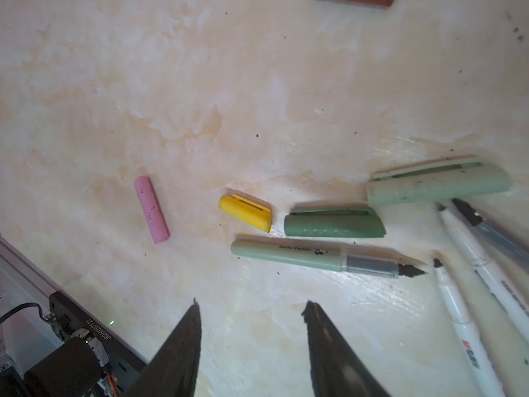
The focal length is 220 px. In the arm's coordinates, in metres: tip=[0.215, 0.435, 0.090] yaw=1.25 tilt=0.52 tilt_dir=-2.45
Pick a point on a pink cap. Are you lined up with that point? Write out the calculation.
Pink cap: pixel (151, 210)
Where the gripper would land: (292, 248)
Gap right in the picture ≈ -0.126 m
Gap up in the picture ≈ 0.012 m
Picture right, in the arm's axes = (cos(yaw), sin(yaw)) = (cos(1.25), sin(1.25)) = (0.315, 0.949)
Picture up, in the arm's axes = (-sin(yaw), cos(yaw)) = (-0.949, 0.315)
Move = gap right × picture right + gap up × picture up = -0.126 × (0.315, 0.949) + 0.012 × (-0.949, 0.315) = (-0.051, -0.116) m
Goal = tip + move = (0.215, 0.435) + (-0.051, -0.116) = (0.164, 0.319) m
Distance to move = √((-0.051)² + (-0.116)²) = 0.127 m
Lined up (within 0.02 m)? 0.127 ≥ 0.02, so no
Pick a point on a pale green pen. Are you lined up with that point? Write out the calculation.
Pale green pen: pixel (310, 257)
Where the gripper would land: (292, 248)
Gap right in the picture ≈ 0.013 m
Gap up in the picture ≈ -0.003 m
Picture right, in the arm's axes = (cos(yaw), sin(yaw)) = (cos(1.25), sin(1.25)) = (0.315, 0.949)
Picture up, in the arm's axes = (-sin(yaw), cos(yaw)) = (-0.949, 0.315)
Move = gap right × picture right + gap up × picture up = 0.013 × (0.315, 0.949) + (-0.003) × (-0.949, 0.315) = (0.007, 0.011) m
Goal = tip + move = (0.215, 0.435) + (0.007, 0.011) = (0.222, 0.446) m
Distance to move = √(0.007² + 0.011²) = 0.013 m
Lined up (within 0.02 m)? 0.013 < 0.02, so yes
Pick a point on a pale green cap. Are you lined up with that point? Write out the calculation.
Pale green cap: pixel (437, 184)
Where the gripper would land: (292, 248)
Gap right in the picture ≈ 0.072 m
Gap up in the picture ≈ 0.048 m
Picture right, in the arm's axes = (cos(yaw), sin(yaw)) = (cos(1.25), sin(1.25)) = (0.315, 0.949)
Picture up, in the arm's axes = (-sin(yaw), cos(yaw)) = (-0.949, 0.315)
Move = gap right × picture right + gap up × picture up = 0.072 × (0.315, 0.949) + 0.048 × (-0.949, 0.315) = (-0.023, 0.083) m
Goal = tip + move = (0.215, 0.435) + (-0.023, 0.083) = (0.192, 0.518) m
Distance to move = √((-0.023)² + 0.083²) = 0.086 m
Lined up (within 0.02 m)? 0.086 ≥ 0.02, so no
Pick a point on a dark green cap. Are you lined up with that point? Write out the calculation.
Dark green cap: pixel (335, 222)
Where the gripper would land: (292, 248)
Gap right in the picture ≈ 0.026 m
Gap up in the picture ≈ 0.022 m
Picture right, in the arm's axes = (cos(yaw), sin(yaw)) = (cos(1.25), sin(1.25)) = (0.315, 0.949)
Picture up, in the arm's axes = (-sin(yaw), cos(yaw)) = (-0.949, 0.315)
Move = gap right × picture right + gap up × picture up = 0.026 × (0.315, 0.949) + 0.022 × (-0.949, 0.315) = (-0.013, 0.032) m
Goal = tip + move = (0.215, 0.435) + (-0.013, 0.032) = (0.202, 0.467) m
Distance to move = √((-0.013)² + 0.032²) = 0.035 m
Lined up (within 0.02 m)? 0.035 ≥ 0.02, so no
